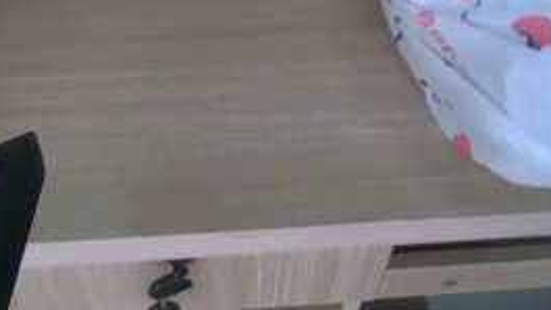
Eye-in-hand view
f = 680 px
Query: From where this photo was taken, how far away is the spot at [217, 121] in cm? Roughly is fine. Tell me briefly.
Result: Estimated at 45 cm.
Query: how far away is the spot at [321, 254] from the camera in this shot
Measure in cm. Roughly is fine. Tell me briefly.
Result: I'd estimate 46 cm.
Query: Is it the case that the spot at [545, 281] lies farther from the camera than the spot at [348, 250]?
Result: Yep.
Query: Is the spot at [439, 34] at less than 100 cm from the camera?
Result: Yep.
